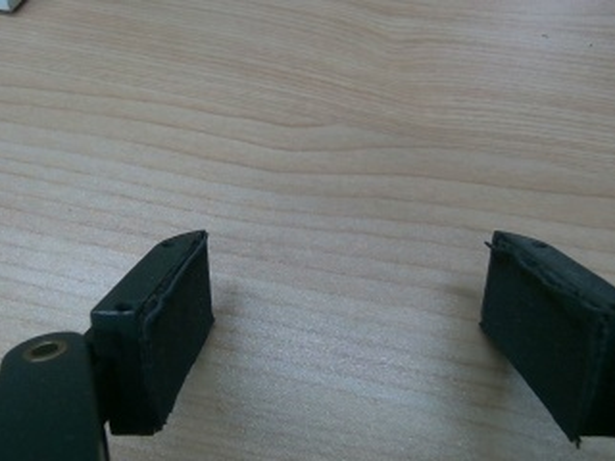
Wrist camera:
distance from camera to the surface at (x=383, y=22)? A rough figure will do.
approx. 16 centimeters
For this photo, is the surface at (x=494, y=52) or the surface at (x=554, y=177) closer to the camera?
the surface at (x=554, y=177)
How far away from the viewer does the surface at (x=427, y=45) sit? A rough figure will do.
approx. 15 centimeters
Nearer to camera: the surface at (x=544, y=413), or the surface at (x=227, y=75)?
the surface at (x=544, y=413)
what is distance between the surface at (x=227, y=75) and the surface at (x=554, y=177)
A rough figure will do.
approx. 11 centimeters
